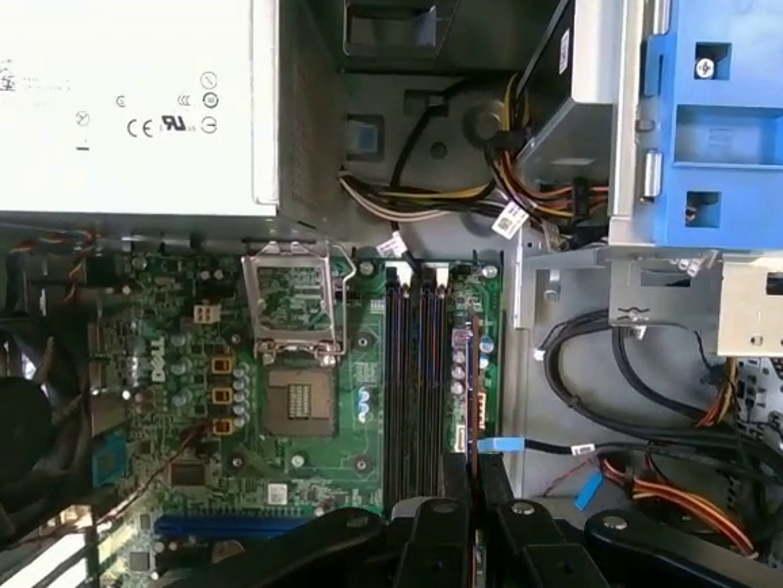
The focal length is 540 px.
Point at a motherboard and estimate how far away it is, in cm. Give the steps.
Location: (254, 436)
Endpoints: (115, 431), (497, 421)
Span in pixels = sqrt((497 - 115)^2 + (431 - 421)^2) = 382 px
Actual span: about 22.7 cm
Distance = focal length * actual span / span in pixels = 540 * 22.7 / 382 = 32.1 cm
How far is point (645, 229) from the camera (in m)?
0.17
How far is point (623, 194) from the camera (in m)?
0.17
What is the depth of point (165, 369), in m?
0.31
